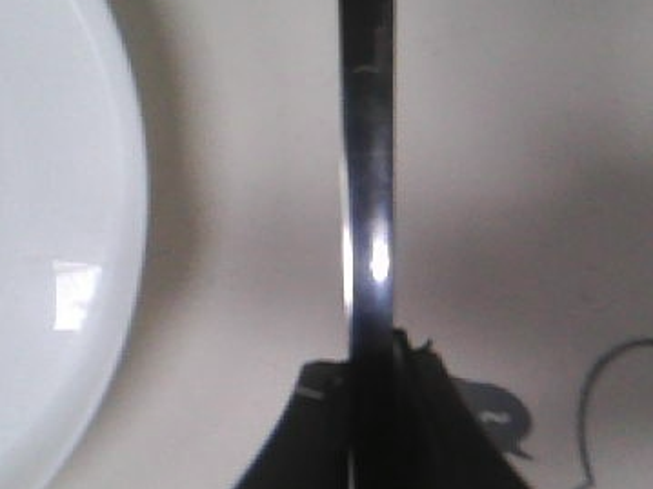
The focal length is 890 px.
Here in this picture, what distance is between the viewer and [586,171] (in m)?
0.182

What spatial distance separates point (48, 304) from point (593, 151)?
0.399 feet

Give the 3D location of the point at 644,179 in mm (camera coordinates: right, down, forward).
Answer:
(65, -13, 180)

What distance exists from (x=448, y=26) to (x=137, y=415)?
10.9 centimetres

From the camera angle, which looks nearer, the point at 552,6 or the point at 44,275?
the point at 552,6

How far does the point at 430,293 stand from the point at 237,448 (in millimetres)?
55

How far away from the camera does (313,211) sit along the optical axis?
0.192 meters

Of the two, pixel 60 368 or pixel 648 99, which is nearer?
pixel 648 99

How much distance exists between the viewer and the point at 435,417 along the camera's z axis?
0.096m

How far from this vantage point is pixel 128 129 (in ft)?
0.612

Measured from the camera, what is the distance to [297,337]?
7.72 inches

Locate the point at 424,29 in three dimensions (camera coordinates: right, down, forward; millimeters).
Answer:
(21, -45, 184)

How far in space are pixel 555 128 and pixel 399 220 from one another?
0.124ft

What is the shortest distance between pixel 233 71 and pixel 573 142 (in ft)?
0.241

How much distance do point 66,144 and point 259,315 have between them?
0.183 ft

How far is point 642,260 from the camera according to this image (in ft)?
0.598

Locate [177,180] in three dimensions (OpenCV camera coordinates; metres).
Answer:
(-0.033, -0.014, 0.197)

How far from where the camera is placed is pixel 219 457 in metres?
0.202

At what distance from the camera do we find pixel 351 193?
0.103 m

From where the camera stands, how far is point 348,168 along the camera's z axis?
0.101 meters

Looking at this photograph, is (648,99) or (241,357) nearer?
(648,99)
